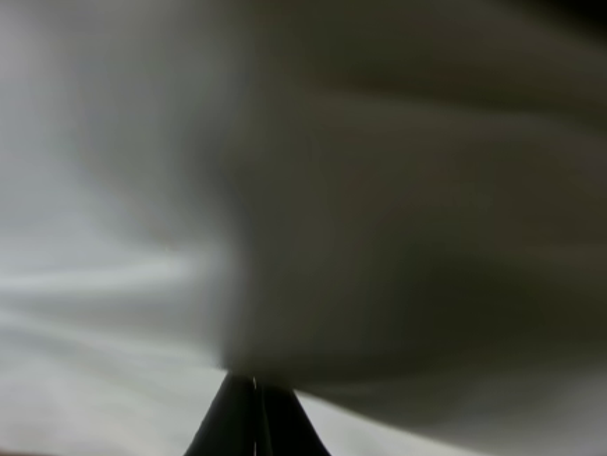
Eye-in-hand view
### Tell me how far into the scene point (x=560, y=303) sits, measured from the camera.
9.4 cm.

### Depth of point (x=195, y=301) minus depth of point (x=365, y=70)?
3.1 cm.

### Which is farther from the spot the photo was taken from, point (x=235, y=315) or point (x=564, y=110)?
Point (x=235, y=315).

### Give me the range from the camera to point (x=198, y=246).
9.6 cm.

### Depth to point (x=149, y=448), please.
14.8 cm.

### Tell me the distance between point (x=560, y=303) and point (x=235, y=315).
6.7 cm.

